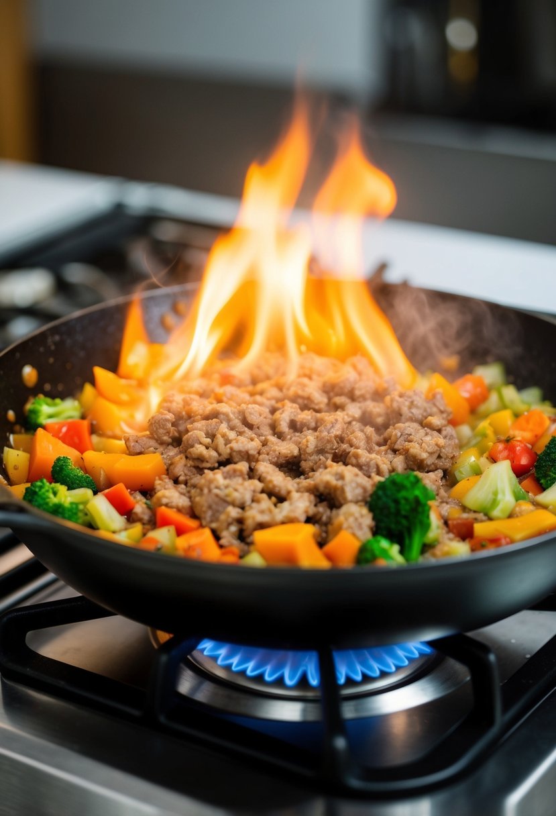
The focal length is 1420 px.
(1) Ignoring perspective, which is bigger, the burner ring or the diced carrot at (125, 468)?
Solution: The burner ring comes out bigger.
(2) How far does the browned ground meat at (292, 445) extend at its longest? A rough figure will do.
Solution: 16 cm or so.
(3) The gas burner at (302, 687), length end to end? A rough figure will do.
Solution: 13 cm.
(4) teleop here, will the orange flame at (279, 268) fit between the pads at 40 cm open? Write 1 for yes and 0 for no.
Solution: 1
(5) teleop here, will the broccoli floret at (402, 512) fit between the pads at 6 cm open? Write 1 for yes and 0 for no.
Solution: 1
